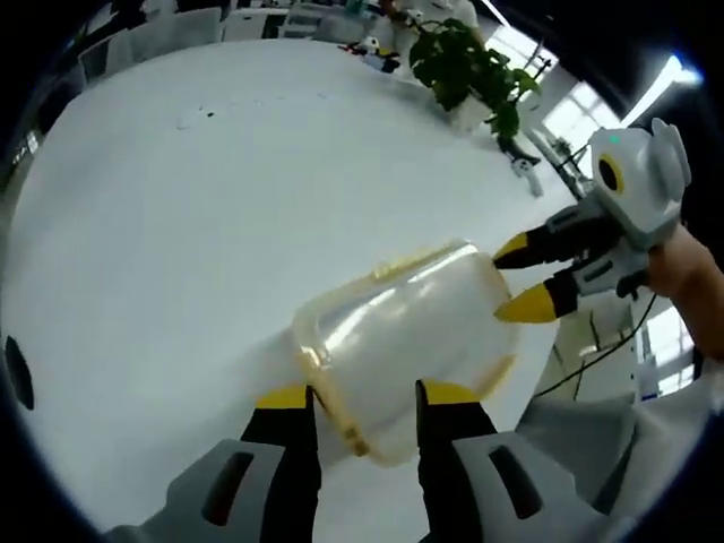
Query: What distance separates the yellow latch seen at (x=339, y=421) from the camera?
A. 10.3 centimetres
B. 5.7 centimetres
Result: A.
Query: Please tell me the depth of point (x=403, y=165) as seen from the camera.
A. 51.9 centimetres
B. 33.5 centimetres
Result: B.
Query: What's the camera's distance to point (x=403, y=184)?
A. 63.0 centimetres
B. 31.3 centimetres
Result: B.
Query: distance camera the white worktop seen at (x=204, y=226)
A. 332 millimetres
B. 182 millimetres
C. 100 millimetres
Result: B.
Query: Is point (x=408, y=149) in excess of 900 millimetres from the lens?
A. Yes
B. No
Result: B.
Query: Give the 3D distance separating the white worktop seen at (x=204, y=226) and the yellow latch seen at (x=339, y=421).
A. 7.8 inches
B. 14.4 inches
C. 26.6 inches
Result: A.
